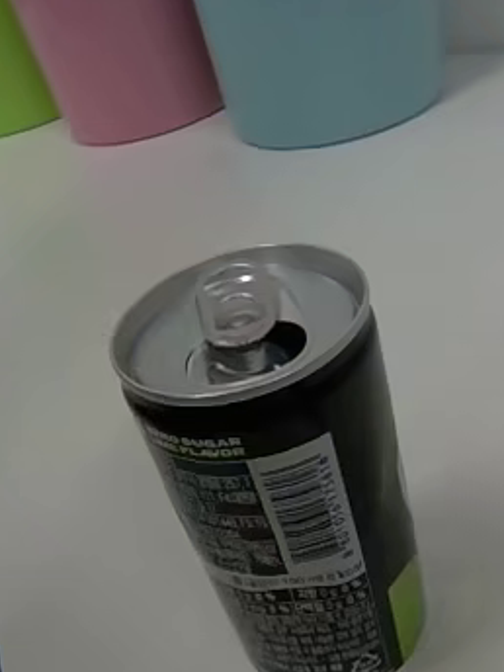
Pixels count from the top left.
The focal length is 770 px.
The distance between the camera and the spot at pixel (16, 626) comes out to 23.4 centimeters.
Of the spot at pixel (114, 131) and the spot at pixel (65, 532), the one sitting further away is the spot at pixel (114, 131).
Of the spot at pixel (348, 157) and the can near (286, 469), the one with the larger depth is the spot at pixel (348, 157).
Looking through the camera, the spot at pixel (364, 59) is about 47.9 centimeters away.
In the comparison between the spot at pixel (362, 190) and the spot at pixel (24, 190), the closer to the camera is the spot at pixel (362, 190).
